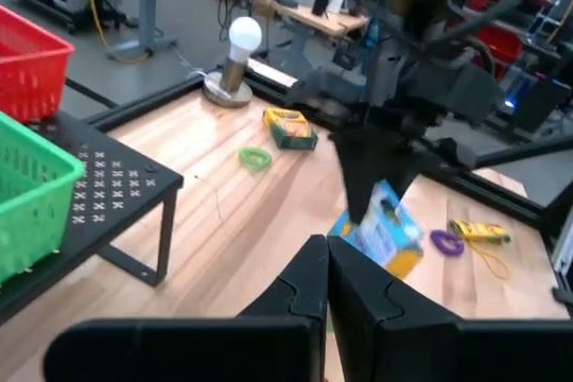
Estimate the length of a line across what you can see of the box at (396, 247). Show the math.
Actual span: about 5.2 cm
Endpoints: (366, 216), (415, 266)
Span in the image = sqrt((415 - 366)^2 + (266 - 216)^2) = 70 px
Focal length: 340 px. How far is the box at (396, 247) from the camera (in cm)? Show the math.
Depth = focal length * actual span / span in the image = 340 * 5.2 / 70 = 25.3 cm
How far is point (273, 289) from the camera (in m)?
0.070
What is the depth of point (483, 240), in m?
0.569
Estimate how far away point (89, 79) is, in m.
2.146
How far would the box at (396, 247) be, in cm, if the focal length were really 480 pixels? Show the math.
Depth = focal length * actual span / span in the image = 480 * 5.2 / 70 = 35.7 cm
